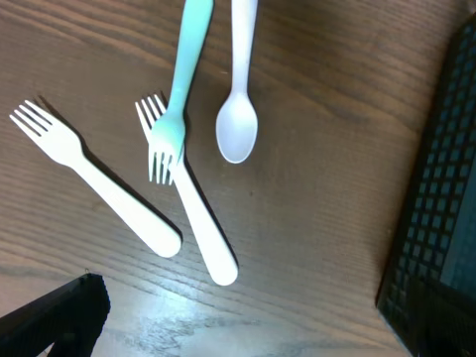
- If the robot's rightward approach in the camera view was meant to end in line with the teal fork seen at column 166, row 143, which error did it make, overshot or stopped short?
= overshot
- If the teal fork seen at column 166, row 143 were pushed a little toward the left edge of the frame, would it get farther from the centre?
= yes
